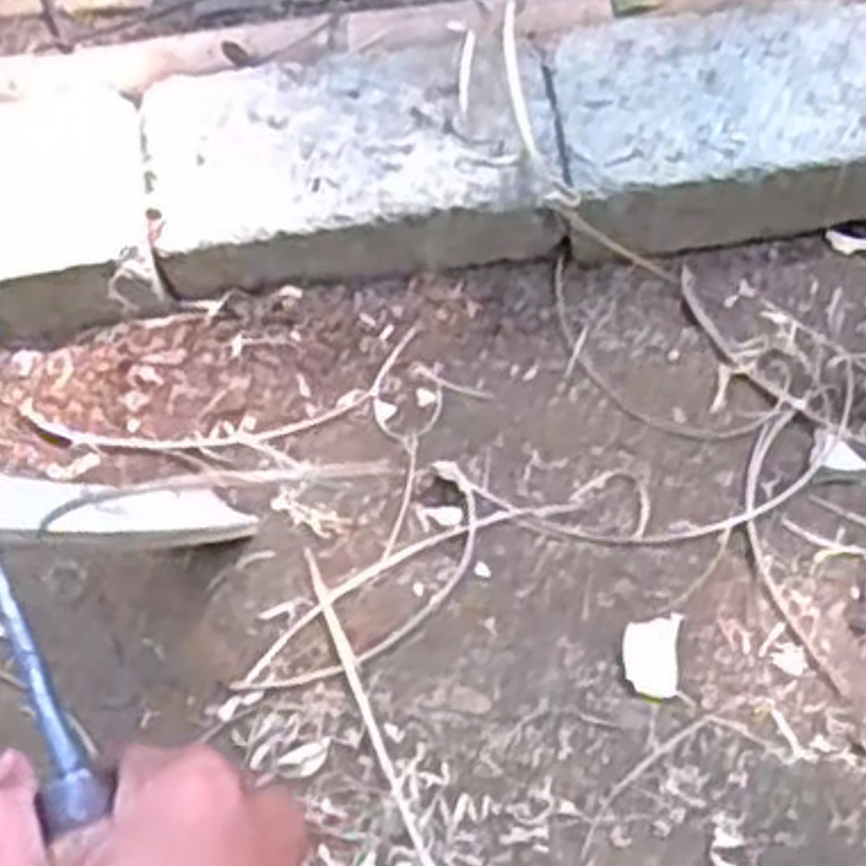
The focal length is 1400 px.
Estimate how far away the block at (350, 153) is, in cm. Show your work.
Edge pixels: (147, 197), (521, 150)
Actual span ≈ 20.0 cm
Apparent span = √((521 − 147)² + (197 − 150)²) = 377 px
Depth = focal length × actual span / apparent span = 1400 × 20.0 / 377 = 74.3 cm
